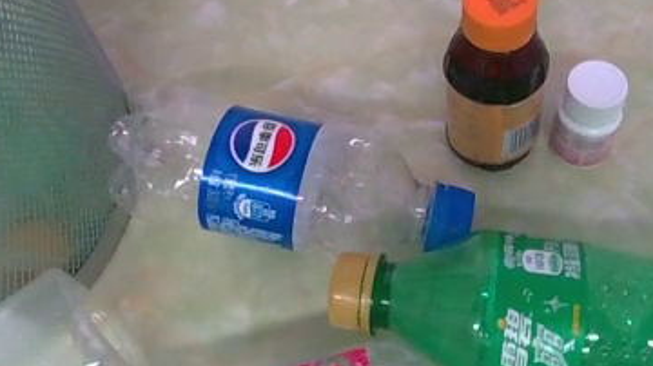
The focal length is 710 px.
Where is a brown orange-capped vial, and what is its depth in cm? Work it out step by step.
Position in the image: (497, 57)
Opposite edges: (445, 70), (546, 70)
Span in pixels = 546 - 445 = 101 px
Physical span: about 4.1 cm
Depth = focal length * physical span / span in pixels = 710 * 4.1 / 101 = 28.8 cm
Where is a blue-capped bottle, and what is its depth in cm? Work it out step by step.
Position in the image: (292, 183)
Opposite edges: (110, 145), (472, 217)
Span in pixels = sqrt((472 - 110)^2 + (217 - 145)^2) = 369 px
Physical span: about 15.4 cm
Depth = focal length * physical span / span in pixels = 710 * 15.4 / 369 = 29.6 cm
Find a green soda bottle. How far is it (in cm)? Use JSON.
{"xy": [563, 321], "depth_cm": 23.9}
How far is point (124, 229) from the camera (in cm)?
33.8
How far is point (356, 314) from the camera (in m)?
0.268
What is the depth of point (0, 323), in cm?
26.2
